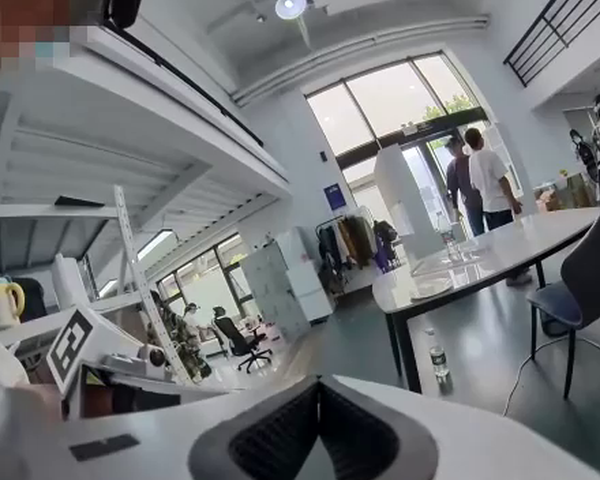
Distance of the table seen at (480,267) from the lens? The table seen at (480,267) sits about 0.56 m away.
